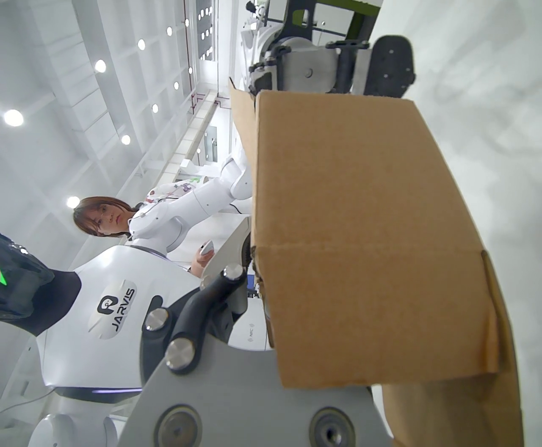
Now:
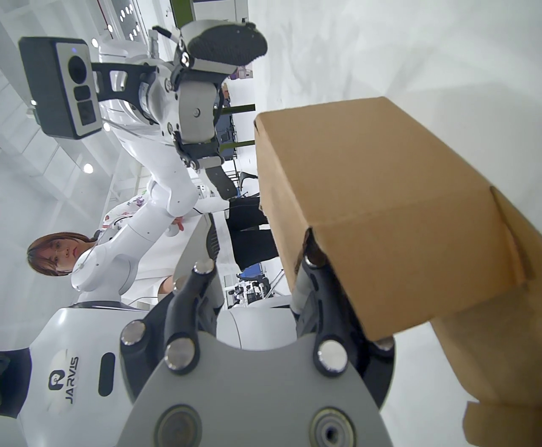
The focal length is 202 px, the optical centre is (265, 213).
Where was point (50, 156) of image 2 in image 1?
[96, 118]
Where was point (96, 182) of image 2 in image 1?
[129, 154]
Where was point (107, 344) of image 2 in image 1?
[159, 287]
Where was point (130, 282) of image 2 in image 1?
[177, 243]
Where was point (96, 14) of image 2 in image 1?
[178, 7]
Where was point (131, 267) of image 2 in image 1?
[182, 232]
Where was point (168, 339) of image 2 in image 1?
on the gripper
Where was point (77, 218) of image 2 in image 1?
[100, 181]
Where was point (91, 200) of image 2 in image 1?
[118, 168]
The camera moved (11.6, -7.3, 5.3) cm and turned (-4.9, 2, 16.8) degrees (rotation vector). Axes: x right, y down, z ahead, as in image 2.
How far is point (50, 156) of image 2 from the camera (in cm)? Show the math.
Same point in image 1: (96, 118)
Lens distortion: too large to triangulate
Depth by eye: about 386.2 cm
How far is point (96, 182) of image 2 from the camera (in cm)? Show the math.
Same point in image 1: (129, 154)
Lens distortion: too large to triangulate
Depth by eye: about 498.3 cm
